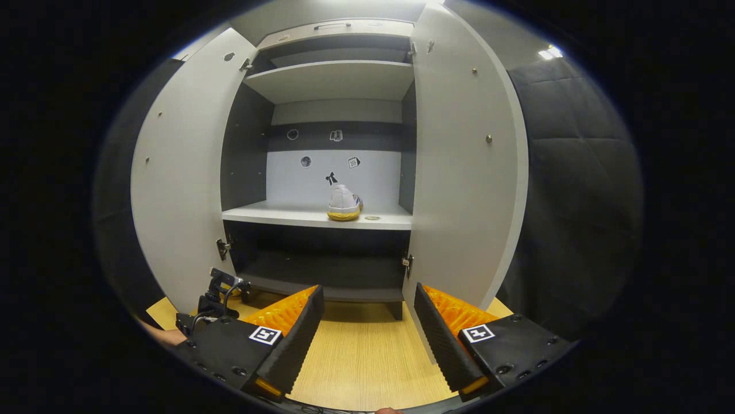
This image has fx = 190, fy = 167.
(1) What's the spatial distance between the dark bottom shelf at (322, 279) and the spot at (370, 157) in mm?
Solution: approx. 459 millimeters
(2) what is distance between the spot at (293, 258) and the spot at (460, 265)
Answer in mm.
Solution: approx. 508 millimeters
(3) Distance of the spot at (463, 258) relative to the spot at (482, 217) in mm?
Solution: approx. 58 millimeters
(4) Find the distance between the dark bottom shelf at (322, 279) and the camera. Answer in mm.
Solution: approx. 435 millimeters
